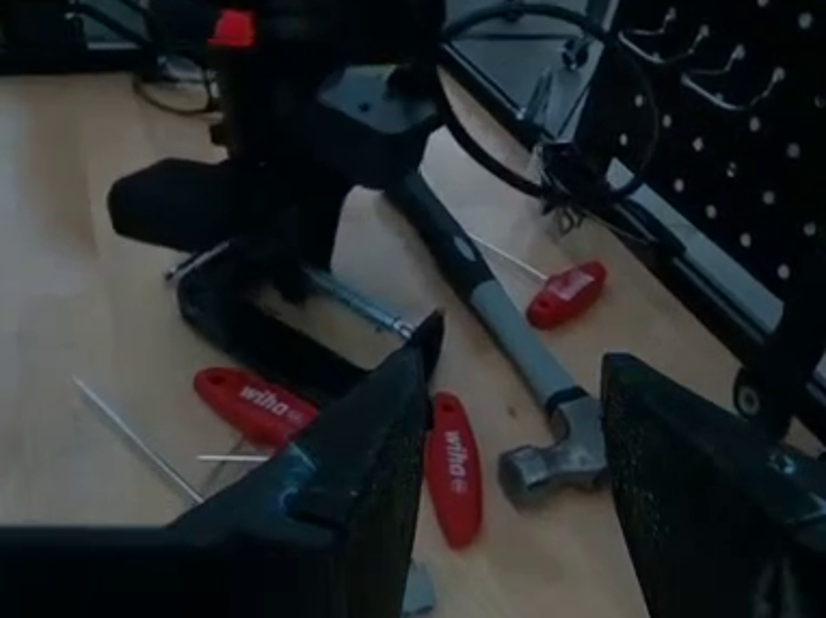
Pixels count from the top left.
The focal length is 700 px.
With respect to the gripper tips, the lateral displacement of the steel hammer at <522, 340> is 3.3 centimeters to the right.
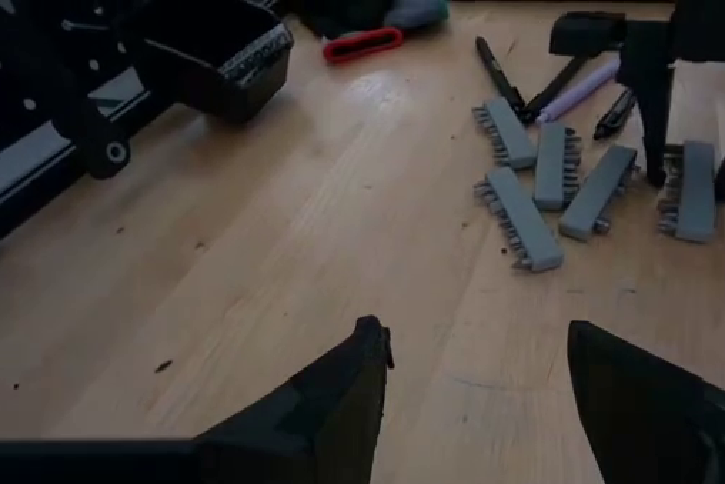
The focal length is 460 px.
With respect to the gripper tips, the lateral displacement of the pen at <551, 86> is 8.3 centimeters to the right.
